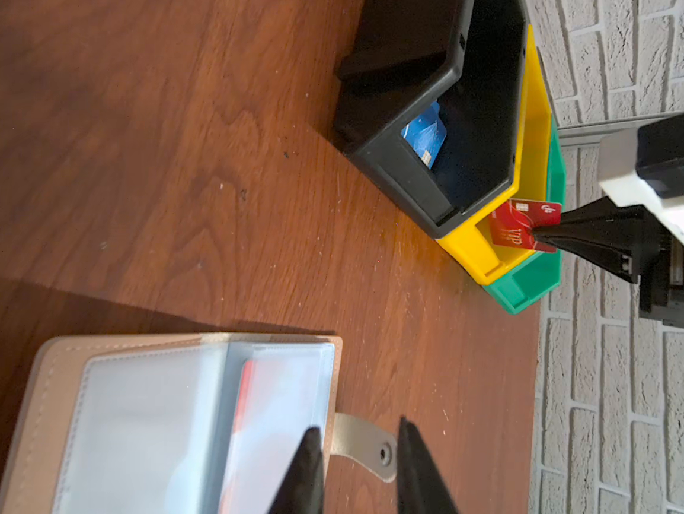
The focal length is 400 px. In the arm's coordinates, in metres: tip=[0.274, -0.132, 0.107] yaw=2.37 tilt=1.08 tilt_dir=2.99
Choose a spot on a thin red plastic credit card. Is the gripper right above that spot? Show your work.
Thin red plastic credit card: pixel (518, 228)
Where the gripper would land: (151, 366)
Offset right in the picture ≈ 0.298 m
Offset up in the picture ≈ 0.052 m
Picture right, in the arm's axes = (cos(yaw), sin(yaw)) = (cos(2.37), sin(2.37)) = (-0.717, 0.697)
Picture up, in the arm's axes = (-sin(yaw), cos(yaw)) = (-0.697, -0.717)
Move = offset right × picture right + offset up × picture up = 0.298 × (-0.717, 0.697) + 0.052 × (-0.697, -0.717) = (-0.250, 0.170) m
New position = tip + move = (0.274, -0.132) + (-0.250, 0.170) = (0.024, 0.038) m
Distance to move = √((-0.250)² + 0.170²) = 0.302 m
Lined up (within 0.02 m)? 0.302 ≥ 0.02, so no
